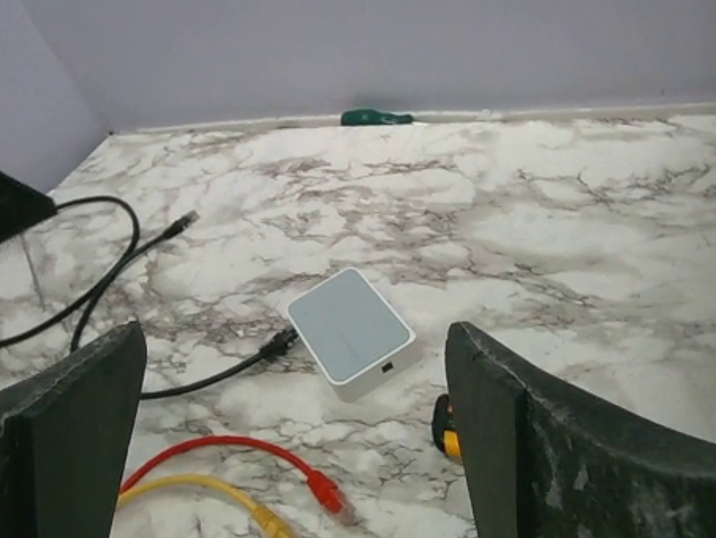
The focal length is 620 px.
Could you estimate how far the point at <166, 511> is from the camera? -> 424 millimetres
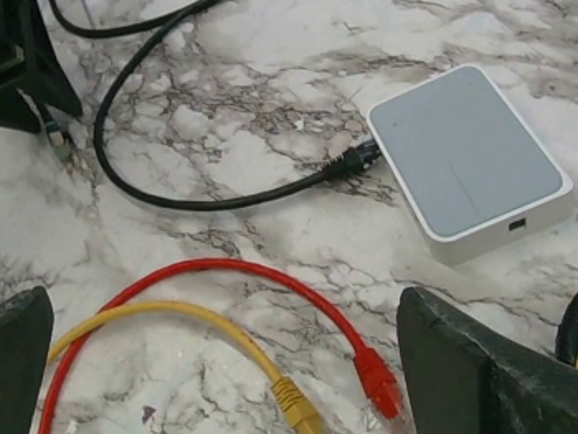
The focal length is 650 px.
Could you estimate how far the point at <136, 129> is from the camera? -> 461 millimetres
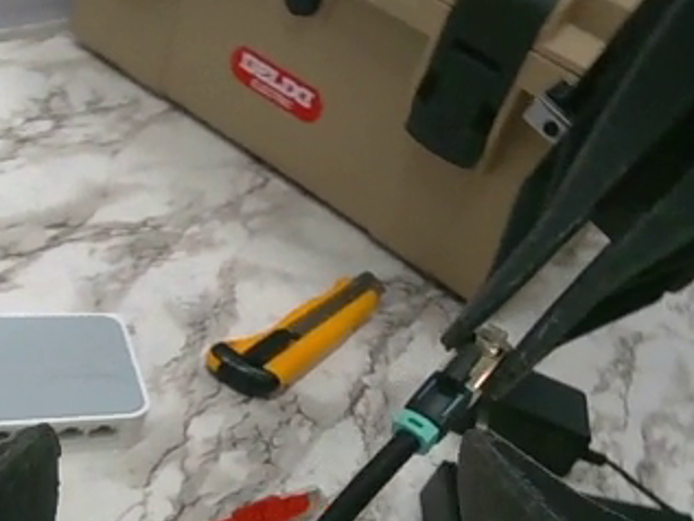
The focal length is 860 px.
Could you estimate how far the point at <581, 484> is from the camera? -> 471 millimetres
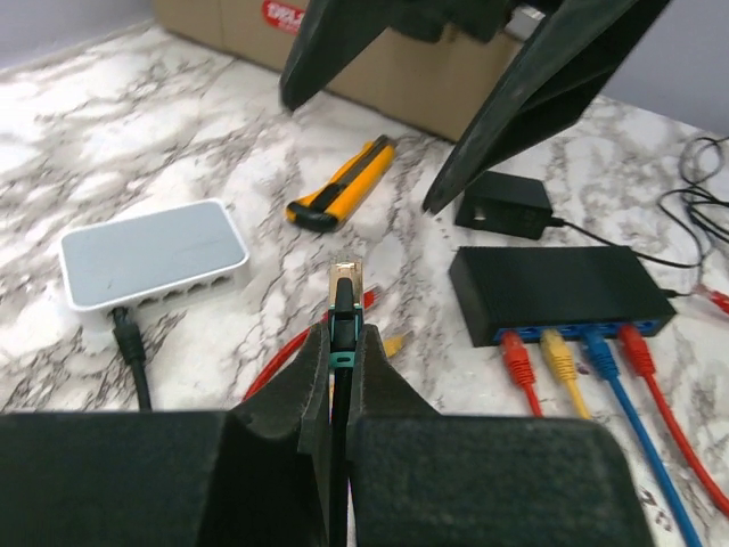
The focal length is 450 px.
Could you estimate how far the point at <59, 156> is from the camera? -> 358 millimetres
